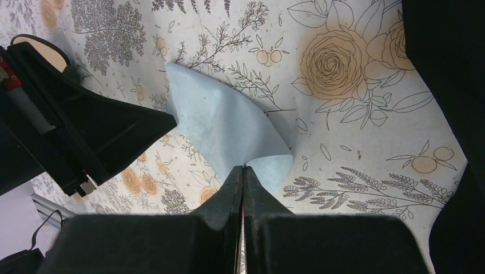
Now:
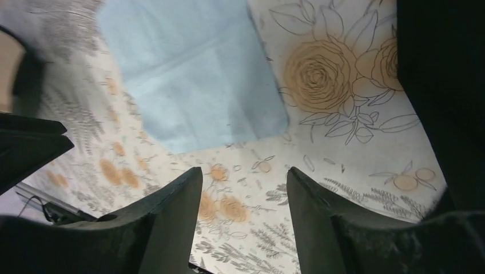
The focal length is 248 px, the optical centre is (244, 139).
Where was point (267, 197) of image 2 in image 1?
[284, 193]
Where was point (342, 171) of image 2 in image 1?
[359, 158]
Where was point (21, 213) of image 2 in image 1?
[39, 231]
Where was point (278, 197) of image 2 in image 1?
[295, 192]
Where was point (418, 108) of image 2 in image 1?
[429, 82]
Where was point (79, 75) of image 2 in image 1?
[113, 85]
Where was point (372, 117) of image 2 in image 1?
[385, 99]
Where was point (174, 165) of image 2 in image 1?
[193, 167]
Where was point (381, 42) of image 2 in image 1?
[389, 26]
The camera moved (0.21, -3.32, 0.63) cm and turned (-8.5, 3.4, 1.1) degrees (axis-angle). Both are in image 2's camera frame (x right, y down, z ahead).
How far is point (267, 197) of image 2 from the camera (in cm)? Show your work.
Match in image 1: (284, 193)
Lens distortion: small
Corrected for the turn = (284, 193) rotated by (8.5, -3.4, -1.1) degrees = (269, 155)
Disparity in y = 155 - 197 = -42 px
Pixels from centre = 155 - 139 = 16 px
Depth = (focal length * move down - pixels from centre * move ahead) / disparity = (248 * (-3.32) - 16 * 0.63) / (-42) = (-823.36 - 10.08) / (-42) = -833.44 / (-42) = 19.8 cm
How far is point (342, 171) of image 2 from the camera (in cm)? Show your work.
Match in image 1: (359, 158)
Lens distortion: small
Corrected for the turn = (359, 158) rotated by (8.5, -3.4, -1.1) degrees = (342, 119)
Disparity in y = 119 - 171 = -52 px
Pixels from centre = 119 - 139 = -20 px
Depth = (focal length * move down - pixels from centre * move ahead) / disparity = (248 * (-3.32) - (-20) * 0.63) / (-52) = (-823.36 - (-12.6)) / (-52) = -810.76 / (-52) = 15.6 cm
